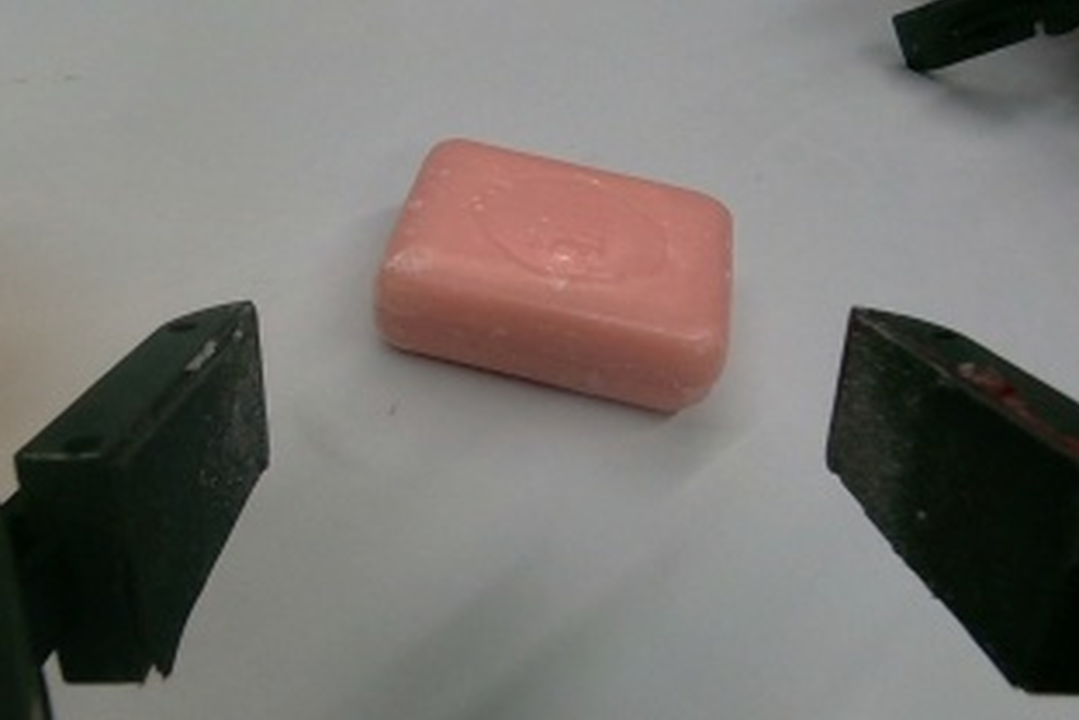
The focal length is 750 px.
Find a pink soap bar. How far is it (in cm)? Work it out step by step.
Pixel: (558, 271)
Opposite edges: (394, 235), (728, 312)
Apparent span = sqrt((728 - 394)^2 + (312 - 235)^2) = 343 px
Real span ≈ 7.4 cm
Distance = focal length * real span / apparent span = 750 * 7.4 / 343 = 16.2 cm
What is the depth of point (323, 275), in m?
0.191
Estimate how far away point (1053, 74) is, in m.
0.292
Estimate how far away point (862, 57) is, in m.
0.286
